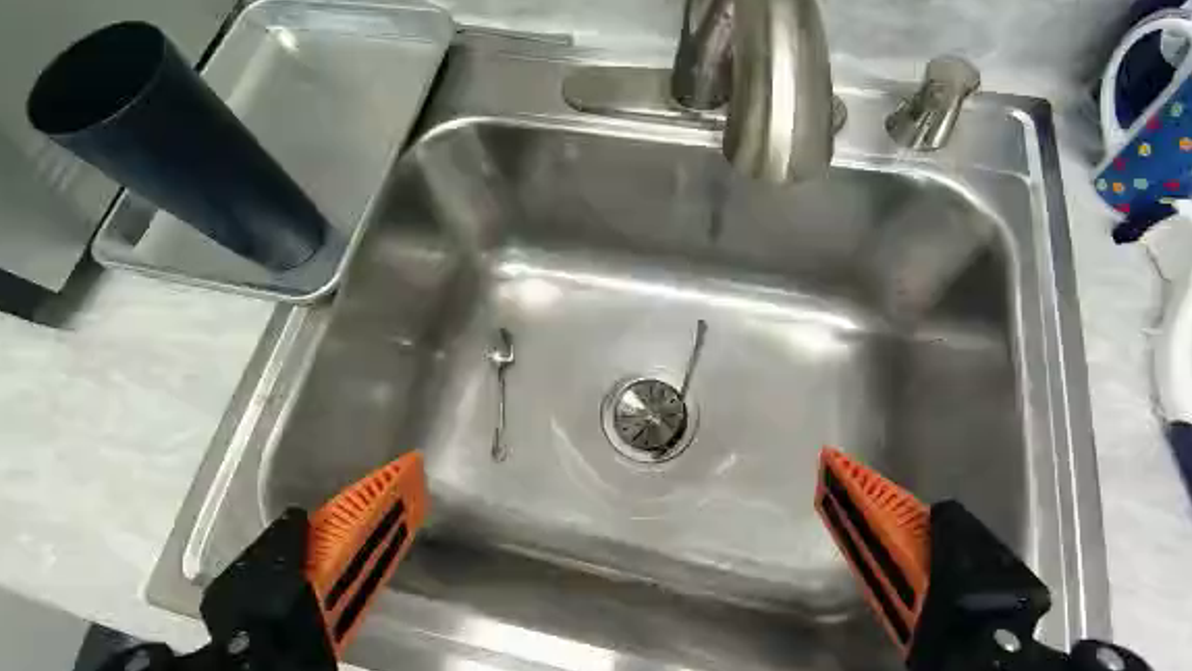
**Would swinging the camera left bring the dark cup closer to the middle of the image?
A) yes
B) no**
A

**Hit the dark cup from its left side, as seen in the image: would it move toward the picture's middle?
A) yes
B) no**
A

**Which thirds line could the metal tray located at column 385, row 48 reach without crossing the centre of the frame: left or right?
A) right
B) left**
B

